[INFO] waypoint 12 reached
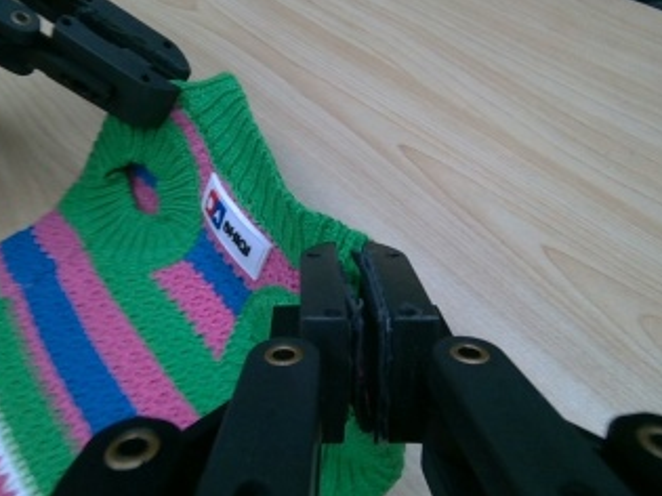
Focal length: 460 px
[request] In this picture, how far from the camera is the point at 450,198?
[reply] 19.5 cm from the camera.
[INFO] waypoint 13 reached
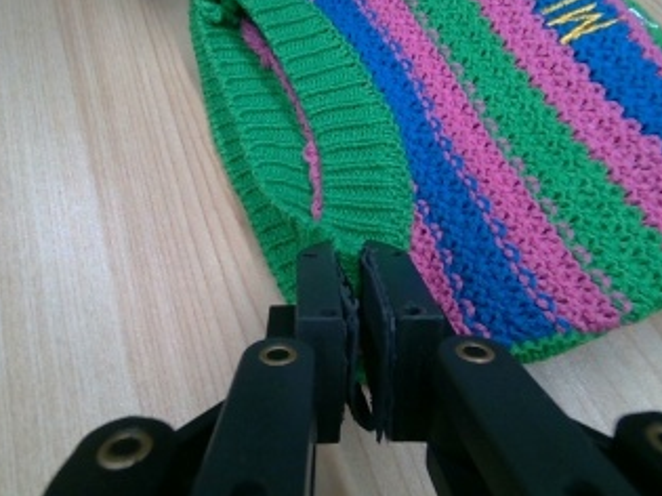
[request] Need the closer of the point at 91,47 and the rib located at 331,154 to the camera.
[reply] The rib located at 331,154, by the look of it.
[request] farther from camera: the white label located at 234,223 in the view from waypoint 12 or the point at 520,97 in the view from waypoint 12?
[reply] I'd go with the point at 520,97 in the view from waypoint 12.
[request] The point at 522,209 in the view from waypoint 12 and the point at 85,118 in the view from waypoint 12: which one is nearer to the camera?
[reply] That would be the point at 522,209 in the view from waypoint 12.
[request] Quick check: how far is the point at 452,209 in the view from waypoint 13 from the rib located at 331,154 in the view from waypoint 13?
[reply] Best guess: 3.0 cm.
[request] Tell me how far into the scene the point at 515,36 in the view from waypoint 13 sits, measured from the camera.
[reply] It's roughly 12.8 cm from the lens.
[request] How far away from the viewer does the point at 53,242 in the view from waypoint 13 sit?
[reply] The point at 53,242 in the view from waypoint 13 sits about 11.9 cm away.
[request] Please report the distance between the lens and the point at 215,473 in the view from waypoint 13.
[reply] The point at 215,473 in the view from waypoint 13 sits about 4.7 cm away.
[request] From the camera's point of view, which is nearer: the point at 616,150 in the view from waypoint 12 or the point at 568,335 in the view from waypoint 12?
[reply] It looks like the point at 568,335 in the view from waypoint 12 is nearer.
